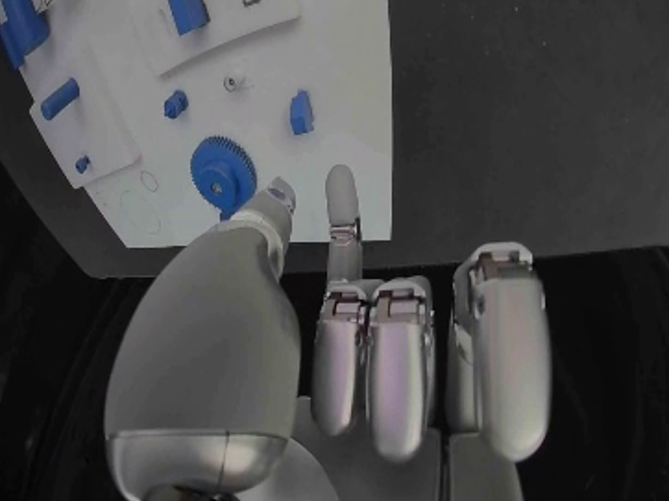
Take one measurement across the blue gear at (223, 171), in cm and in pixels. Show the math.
True span: about 5.0 cm
Endpoints: (199, 193), (245, 153)
Span in the image = sqrt((245 - 199)^2 + (193 - 153)^2) = 61 px
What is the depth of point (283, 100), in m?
0.16
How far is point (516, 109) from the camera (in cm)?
12.7
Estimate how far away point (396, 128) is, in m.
0.16
